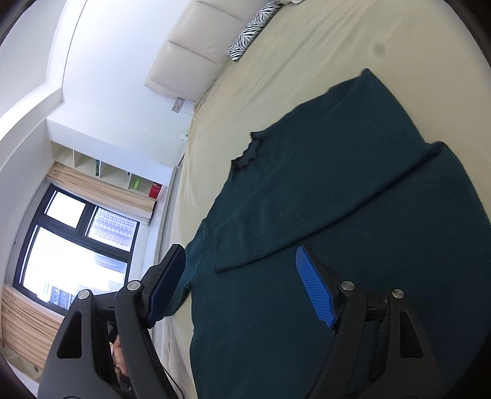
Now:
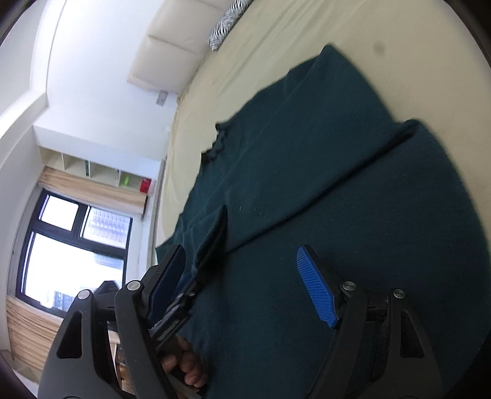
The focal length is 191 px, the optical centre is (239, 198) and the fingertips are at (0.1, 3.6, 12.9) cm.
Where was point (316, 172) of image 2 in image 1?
[359, 183]
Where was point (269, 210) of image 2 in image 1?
[314, 215]
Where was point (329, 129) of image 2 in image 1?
[369, 146]
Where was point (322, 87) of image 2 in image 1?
[362, 108]
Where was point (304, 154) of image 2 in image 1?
[347, 167]
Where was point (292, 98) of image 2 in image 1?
[334, 115]
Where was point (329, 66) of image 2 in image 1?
[368, 89]
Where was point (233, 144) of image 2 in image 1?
[268, 154]
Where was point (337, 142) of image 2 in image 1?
[377, 158]
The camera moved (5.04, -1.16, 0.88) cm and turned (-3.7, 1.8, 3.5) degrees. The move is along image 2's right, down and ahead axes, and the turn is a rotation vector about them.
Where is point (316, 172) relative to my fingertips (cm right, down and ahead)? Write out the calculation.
In image 1: (359, 183)
Lens distortion: too large to triangulate
Estimated depth: about 16.1 cm
Right of the camera: about 7.0 cm
Down from the camera: about -2.3 cm
From the fingertips = (right, down, depth) - fingertips = (7.0, -2.3, 16.1) - (0.1, 3.6, 12.9) = (6.9, -5.9, 3.2) cm
Would the fingertips close on that exact spot? no
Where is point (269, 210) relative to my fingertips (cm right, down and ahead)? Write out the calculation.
In image 1: (314, 215)
Lens distortion: too large to triangulate
Estimated depth: about 20.1 cm
Right of the camera = (x - centre x) * depth / focal length = (269 - 239) * 20.1 / 191 = 3.2 cm
Down from the camera = (y - centre y) * depth / focal length = (210 - 198) * 20.1 / 191 = 1.3 cm
From the fingertips = (right, down, depth) - fingertips = (3.2, 1.3, 20.1) - (0.1, 3.6, 12.9) = (3.1, -2.3, 7.2) cm
Would the fingertips close on that exact spot? no
